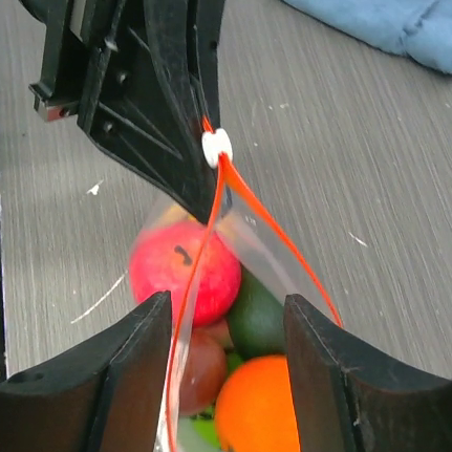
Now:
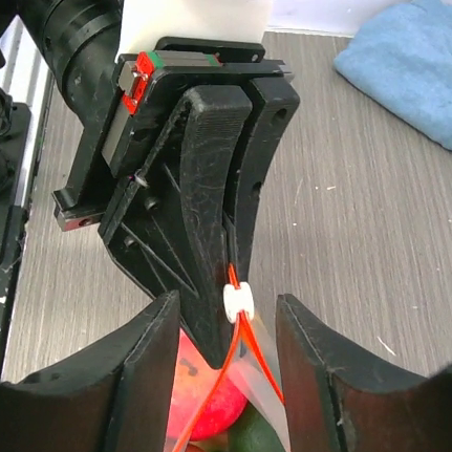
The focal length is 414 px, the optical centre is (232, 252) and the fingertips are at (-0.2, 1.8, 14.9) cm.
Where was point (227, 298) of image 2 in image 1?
[206, 143]
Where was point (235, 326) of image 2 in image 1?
[218, 171]
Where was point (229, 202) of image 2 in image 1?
[191, 60]
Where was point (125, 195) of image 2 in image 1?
[98, 70]
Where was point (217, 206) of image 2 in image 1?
[182, 60]
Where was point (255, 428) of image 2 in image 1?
[252, 308]
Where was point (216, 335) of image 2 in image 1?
[203, 188]
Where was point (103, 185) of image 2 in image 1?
[72, 81]
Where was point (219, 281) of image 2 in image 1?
[196, 133]
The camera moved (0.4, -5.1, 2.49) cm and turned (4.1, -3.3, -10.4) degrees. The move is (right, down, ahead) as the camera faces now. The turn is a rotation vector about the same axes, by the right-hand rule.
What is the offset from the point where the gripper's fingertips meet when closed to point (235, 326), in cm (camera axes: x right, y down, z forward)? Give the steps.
Same point in image 1: (218, 171)
Lens distortion: small
Corrected for the turn = (218, 171) rotated by (-4.1, 3.3, 10.4) degrees = (254, 202)
Disparity in y = 202 − 326 = -124 px
Pixels from centre = 202 − 252 = -50 px
Depth = (focal length × move down − pixels from centre × move ahead) ÷ disparity = (414 × (-5.1) − (-50) × 2.49) ÷ (-124) = (-2111.4 − (-124.5)) ÷ (-124) = -1986.9 ÷ (-124) = 16.0 cm
Right of the camera = (x − centre x) × depth ÷ focal length = (235 − 232) × 16.0 ÷ 414 = 0.1 cm
Down from the camera = (y − centre y) × depth ÷ focal length = (326 − 252) × 16.0 ÷ 414 = 2.9 cm
Offset = (right, down, depth) − fingertips = (0.1, 2.9, 16.0) − (-0.2, 1.8, 14.9) = (0.3, 1.1, 1.1) cm
Between the fingers? maybe
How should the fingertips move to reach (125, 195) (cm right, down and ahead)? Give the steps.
Same point in image 1: (98, 70)
Lens distortion: small
Corrected for the turn = (98, 70) rotated by (-4.1, 3.3, 10.4) degrees = (158, 89)
Disparity in y = 89 − 195 = -106 px
Pixels from centre = 89 − 252 = -163 px
Depth = (focal length × move down − pixels from centre × move ahead) ÷ disparity = (414 × (-5.1) − (-163) × 2.49) ÷ (-106) = (-2111.4 − (-405.87)) ÷ (-106) = -1705.53 ÷ (-106) = 16.1 cm
Right of the camera = (x − centre x) × depth ÷ focal length = (125 − 232) × 16.1 ÷ 414 = -4.2 cm
Down from the camera = (y − centre y) × depth ÷ focal length = (195 − 252) × 16.1 ÷ 414 = -2.2 cm
Offset = (right, down, depth) − fingertips = (-4.2, -2.2, 16.1) − (-0.2, 1.8, 14.9) = (-4.0, -4.0, 1.2) cm
Between the fingers? no
